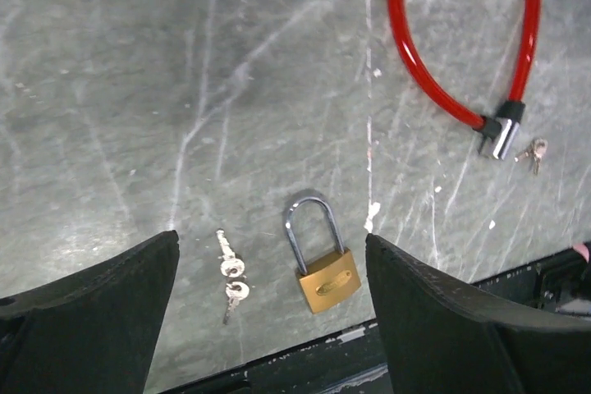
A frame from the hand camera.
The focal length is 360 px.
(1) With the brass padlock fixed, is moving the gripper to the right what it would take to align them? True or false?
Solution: true
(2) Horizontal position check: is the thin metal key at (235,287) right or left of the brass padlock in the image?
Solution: left
